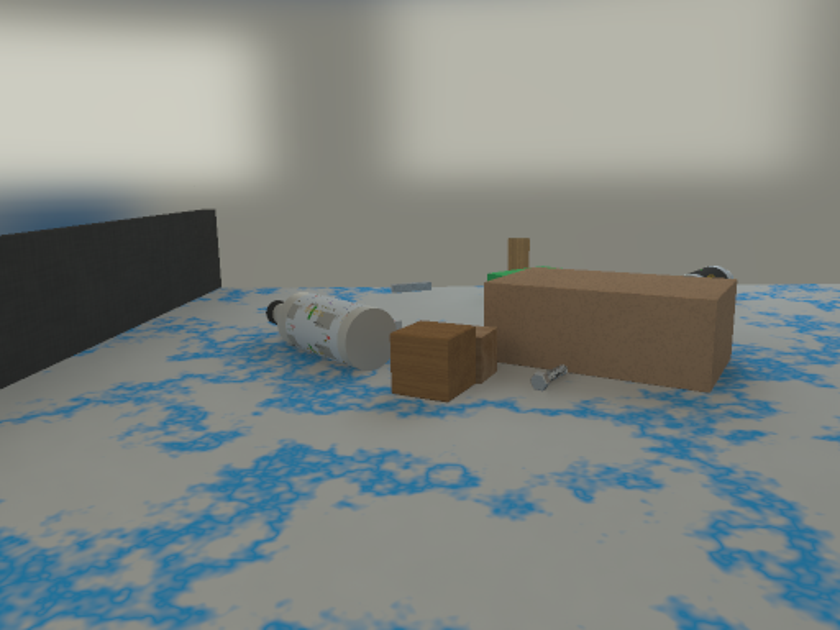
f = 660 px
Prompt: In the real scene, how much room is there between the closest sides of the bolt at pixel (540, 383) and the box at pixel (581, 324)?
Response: 16 mm.

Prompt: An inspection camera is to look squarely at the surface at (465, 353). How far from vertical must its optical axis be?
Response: 90°.

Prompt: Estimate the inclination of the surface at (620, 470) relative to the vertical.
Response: 90°.

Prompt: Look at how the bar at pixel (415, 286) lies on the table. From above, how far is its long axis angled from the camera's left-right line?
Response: 21°.

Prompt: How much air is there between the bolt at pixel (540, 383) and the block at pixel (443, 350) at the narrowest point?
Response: 51 mm.

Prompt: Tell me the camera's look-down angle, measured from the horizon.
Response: 12°.

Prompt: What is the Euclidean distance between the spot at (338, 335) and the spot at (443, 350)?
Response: 136 mm.

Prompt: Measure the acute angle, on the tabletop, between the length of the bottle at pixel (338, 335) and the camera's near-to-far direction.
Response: 40°.

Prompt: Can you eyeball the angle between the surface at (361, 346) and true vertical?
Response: 0°.

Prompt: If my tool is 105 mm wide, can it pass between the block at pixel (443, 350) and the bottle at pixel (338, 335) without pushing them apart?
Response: No.

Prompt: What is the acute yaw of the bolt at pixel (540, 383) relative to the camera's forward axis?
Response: 39°.

